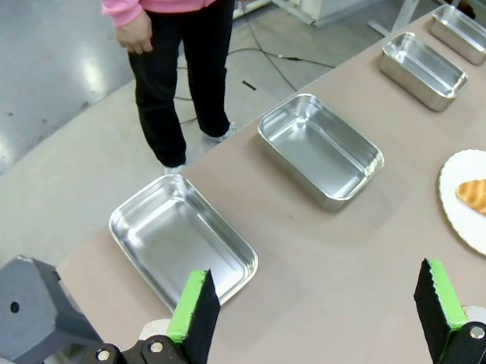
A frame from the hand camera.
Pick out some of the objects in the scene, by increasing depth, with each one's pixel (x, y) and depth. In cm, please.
1. metal tray: [168, 230], 48.8 cm
2. metal tray: [330, 159], 59.4 cm
3. metal tray: [437, 82], 74.3 cm

